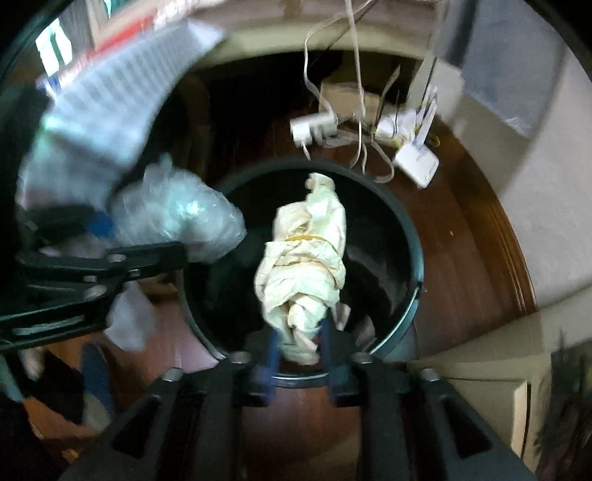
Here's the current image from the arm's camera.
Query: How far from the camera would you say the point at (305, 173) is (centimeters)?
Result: Approx. 26.4 cm
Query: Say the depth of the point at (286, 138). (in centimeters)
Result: Approx. 62.7 cm
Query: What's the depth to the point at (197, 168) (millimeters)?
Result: Approx. 486 mm
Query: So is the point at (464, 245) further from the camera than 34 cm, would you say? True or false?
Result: True
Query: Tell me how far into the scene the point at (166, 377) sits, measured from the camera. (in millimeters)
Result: Approx. 62 mm
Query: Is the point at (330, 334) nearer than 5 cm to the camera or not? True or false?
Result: False
